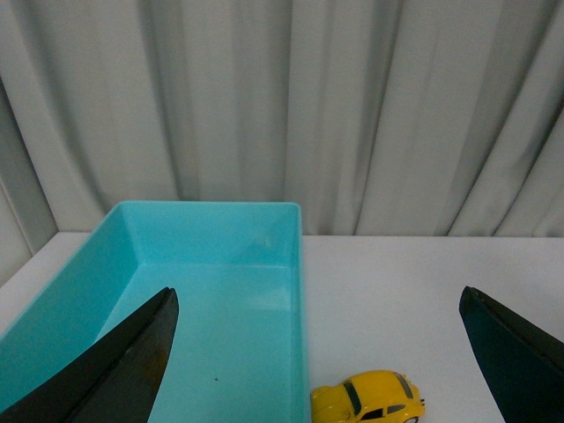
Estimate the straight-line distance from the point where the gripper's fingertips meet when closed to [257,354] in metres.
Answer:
0.30

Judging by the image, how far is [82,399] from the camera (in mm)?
61

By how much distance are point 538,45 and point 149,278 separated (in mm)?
565

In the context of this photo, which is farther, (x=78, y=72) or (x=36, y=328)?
(x=78, y=72)

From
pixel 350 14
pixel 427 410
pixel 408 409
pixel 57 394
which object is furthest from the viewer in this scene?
pixel 350 14

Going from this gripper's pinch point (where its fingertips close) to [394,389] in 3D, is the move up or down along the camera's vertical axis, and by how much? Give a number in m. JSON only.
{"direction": "down", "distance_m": 0.122}

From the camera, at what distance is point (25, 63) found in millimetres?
408

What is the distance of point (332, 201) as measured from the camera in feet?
1.77

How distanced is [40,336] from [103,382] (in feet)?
1.02

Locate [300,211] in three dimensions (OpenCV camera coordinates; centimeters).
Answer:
(2.3, -0.7, 43.8)

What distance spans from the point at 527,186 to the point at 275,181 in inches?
14.60

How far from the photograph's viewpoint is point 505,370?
8.3cm

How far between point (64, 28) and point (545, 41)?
21.87 inches

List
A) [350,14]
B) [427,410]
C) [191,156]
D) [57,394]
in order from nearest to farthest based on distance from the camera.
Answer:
[57,394], [427,410], [350,14], [191,156]

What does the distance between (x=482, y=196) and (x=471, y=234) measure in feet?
0.26

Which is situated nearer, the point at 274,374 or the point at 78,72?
the point at 274,374

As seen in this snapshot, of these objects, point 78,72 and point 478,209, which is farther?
point 478,209

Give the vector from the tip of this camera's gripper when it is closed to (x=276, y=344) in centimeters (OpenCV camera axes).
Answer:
(-1.5, 12.0, 28.7)

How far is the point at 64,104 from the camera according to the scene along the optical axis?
0.45 metres

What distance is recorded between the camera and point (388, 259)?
525 millimetres

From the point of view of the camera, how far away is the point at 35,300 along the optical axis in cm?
30.5

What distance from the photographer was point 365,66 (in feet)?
1.40

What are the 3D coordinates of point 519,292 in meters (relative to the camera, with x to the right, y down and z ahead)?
(0.321, 0.102, 0.470)

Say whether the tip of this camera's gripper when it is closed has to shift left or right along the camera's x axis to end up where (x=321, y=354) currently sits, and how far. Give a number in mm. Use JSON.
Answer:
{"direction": "right", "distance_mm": 34}

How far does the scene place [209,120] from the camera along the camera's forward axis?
0.46 metres

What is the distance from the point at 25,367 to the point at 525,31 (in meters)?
0.62

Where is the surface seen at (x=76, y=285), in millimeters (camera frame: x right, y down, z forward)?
(-214, 71, 363)
